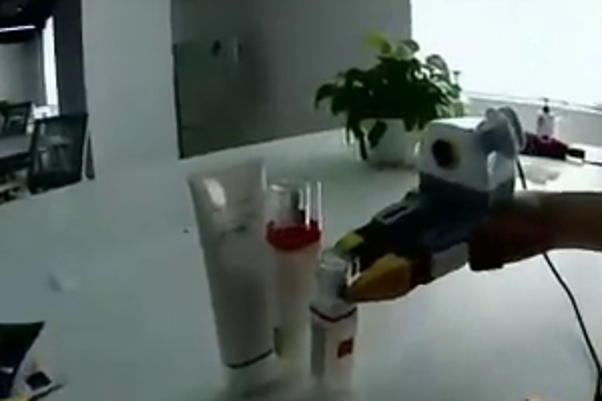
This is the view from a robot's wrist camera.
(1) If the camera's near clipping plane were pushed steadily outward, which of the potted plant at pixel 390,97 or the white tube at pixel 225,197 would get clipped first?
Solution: The white tube
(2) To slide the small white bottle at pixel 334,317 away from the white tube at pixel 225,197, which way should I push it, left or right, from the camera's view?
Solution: Right
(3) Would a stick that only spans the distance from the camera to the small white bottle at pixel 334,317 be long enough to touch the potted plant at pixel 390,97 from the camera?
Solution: No
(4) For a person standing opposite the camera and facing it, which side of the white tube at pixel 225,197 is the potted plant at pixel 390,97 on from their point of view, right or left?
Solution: Left
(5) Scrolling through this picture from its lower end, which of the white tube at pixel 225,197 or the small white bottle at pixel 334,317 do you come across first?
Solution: The small white bottle
